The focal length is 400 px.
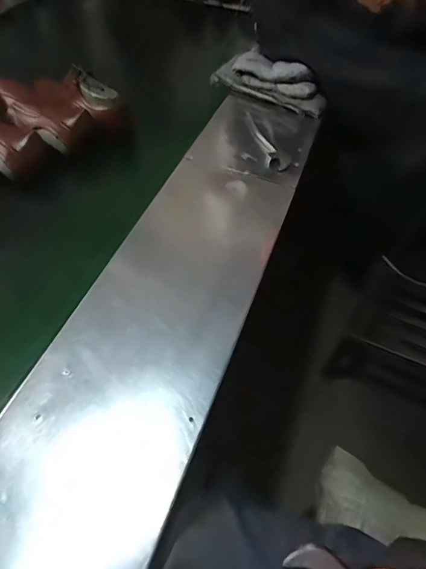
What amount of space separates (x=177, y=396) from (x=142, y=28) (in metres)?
1.76

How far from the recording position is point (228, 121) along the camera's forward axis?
99.6 cm

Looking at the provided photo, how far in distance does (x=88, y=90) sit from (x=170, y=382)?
2.093 ft

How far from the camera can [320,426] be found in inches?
50.68

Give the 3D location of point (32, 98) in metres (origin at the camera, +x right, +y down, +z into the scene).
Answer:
(-0.389, -0.401, 0.872)

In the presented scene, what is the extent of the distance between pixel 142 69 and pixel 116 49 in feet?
0.50

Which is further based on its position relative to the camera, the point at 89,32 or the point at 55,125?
the point at 89,32

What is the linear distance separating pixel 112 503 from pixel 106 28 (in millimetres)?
2067

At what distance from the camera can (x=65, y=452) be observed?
1.469 ft

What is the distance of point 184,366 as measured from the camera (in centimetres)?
50.3

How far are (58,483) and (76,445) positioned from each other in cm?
4.1

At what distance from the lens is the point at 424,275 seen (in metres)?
1.44

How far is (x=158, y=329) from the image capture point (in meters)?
0.53

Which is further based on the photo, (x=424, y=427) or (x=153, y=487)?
(x=424, y=427)

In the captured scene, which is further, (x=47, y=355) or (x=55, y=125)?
(x=55, y=125)

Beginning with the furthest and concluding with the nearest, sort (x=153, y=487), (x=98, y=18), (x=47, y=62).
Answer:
1. (x=98, y=18)
2. (x=47, y=62)
3. (x=153, y=487)

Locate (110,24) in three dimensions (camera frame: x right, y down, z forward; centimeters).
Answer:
(-46.7, -118.5, 184.0)

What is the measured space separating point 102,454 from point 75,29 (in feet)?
5.96

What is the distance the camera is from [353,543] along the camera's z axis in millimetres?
436

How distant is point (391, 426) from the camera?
48.45 inches

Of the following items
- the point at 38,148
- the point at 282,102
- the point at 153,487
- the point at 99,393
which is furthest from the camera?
the point at 282,102

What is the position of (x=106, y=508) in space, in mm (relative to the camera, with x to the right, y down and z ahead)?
(-110, 232, 418)

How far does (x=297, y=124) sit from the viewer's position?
35.59 inches
